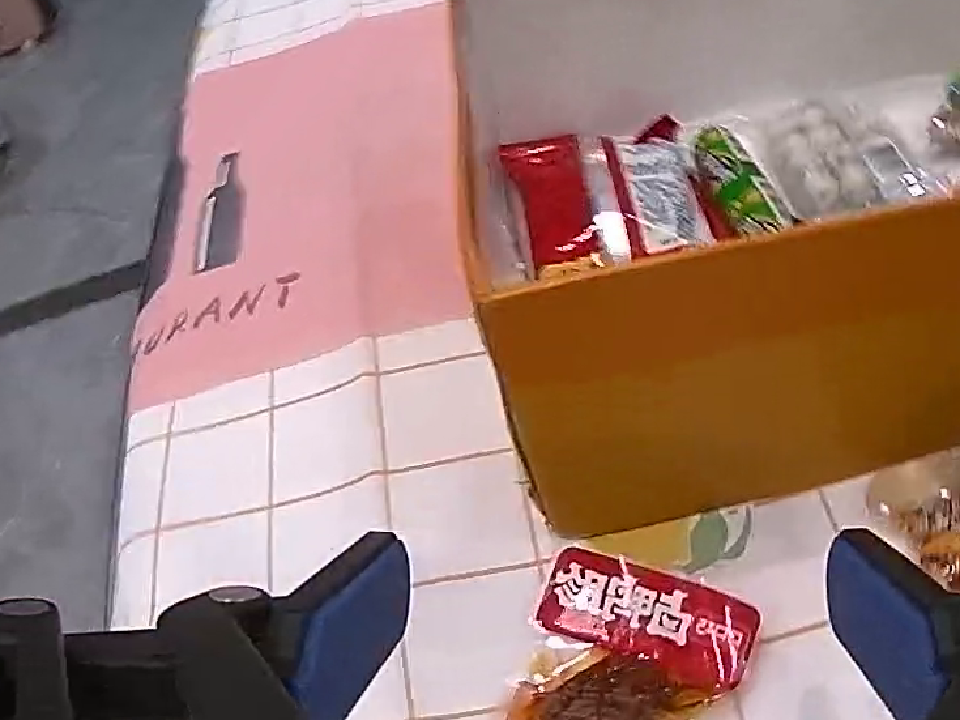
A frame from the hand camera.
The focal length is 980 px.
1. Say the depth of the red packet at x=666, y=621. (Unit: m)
0.275 m
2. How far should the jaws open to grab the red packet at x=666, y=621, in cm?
2.7 cm
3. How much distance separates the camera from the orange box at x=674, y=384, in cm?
26.1 cm
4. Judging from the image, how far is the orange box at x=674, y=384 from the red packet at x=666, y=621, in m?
0.072 m
